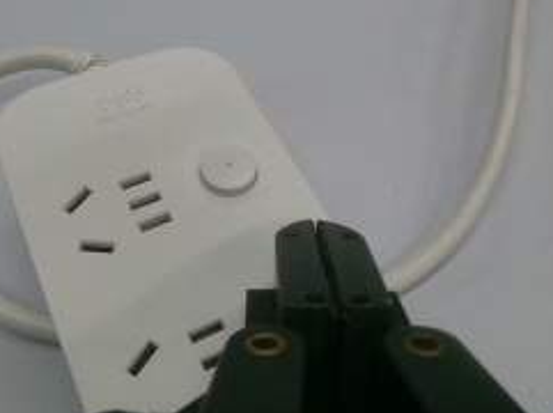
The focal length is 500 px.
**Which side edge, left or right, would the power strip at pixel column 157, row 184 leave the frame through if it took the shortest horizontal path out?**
left

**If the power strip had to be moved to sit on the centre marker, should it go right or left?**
right

